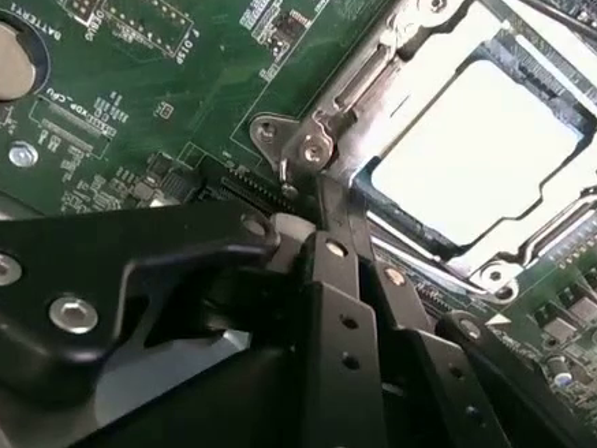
| point-to-point distance point (122, 190)–point (97, 129) (mm) | 20 |
| depth of point (325, 227) (mm) | 134 |
| closer to camera (point (441, 424) vs point (237, 116)) | point (441, 424) |
| closest between point (544, 327) and point (97, 129) | point (97, 129) |
| point (52, 161) distance from viewpoint (mm) | 156 |
| depth of point (122, 190) (mm) | 160 |
